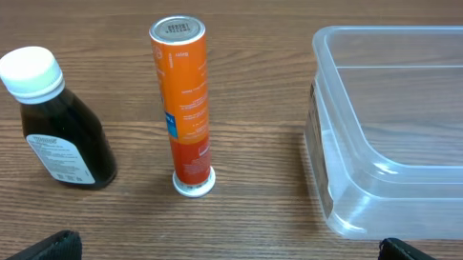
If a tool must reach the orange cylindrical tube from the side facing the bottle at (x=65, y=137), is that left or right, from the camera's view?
left

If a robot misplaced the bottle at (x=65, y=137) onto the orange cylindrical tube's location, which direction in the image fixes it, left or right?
left

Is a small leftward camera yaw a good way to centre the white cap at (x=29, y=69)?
yes

